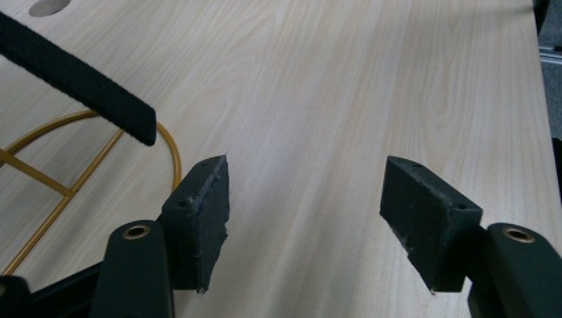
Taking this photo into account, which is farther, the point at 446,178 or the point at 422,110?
the point at 422,110

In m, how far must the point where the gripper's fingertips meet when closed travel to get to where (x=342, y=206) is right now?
0.077

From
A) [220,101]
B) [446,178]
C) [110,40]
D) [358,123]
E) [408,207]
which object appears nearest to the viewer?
[408,207]

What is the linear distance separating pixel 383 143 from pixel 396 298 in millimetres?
100

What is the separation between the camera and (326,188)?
18.9 cm

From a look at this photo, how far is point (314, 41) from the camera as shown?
267 millimetres

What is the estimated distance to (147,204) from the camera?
0.193 m

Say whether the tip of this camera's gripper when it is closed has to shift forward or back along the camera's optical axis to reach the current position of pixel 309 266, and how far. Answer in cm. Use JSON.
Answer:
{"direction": "forward", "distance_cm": 5.1}

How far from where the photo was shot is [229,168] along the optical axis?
0.666ft

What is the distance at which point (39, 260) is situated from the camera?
0.179m

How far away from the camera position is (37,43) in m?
0.067

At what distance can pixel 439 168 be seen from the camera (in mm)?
190

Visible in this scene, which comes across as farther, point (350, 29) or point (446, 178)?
point (350, 29)

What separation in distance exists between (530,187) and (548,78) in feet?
4.228

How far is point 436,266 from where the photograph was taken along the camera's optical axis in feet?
0.246

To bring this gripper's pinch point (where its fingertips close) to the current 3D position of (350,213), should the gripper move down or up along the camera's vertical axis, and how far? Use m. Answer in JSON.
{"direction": "down", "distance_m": 0.027}

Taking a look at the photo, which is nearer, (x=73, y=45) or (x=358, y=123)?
(x=358, y=123)

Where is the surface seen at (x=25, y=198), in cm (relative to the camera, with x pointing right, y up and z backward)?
(-18.3, -2.8, -20.4)

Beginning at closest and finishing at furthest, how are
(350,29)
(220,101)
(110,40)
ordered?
(220,101)
(350,29)
(110,40)

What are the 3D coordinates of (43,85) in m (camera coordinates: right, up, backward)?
(-0.223, 0.069, -0.267)

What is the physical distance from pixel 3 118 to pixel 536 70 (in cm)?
44.6

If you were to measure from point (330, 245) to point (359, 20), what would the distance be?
0.726ft

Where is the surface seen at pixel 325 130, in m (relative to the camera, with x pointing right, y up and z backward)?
(0.033, 0.021, -0.213)

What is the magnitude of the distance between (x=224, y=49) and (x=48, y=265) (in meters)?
0.215

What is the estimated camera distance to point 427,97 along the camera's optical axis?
222 mm

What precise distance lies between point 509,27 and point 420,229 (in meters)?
0.279

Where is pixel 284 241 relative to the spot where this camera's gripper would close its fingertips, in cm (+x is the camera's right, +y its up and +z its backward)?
(-0.8, -4.2, -6.0)
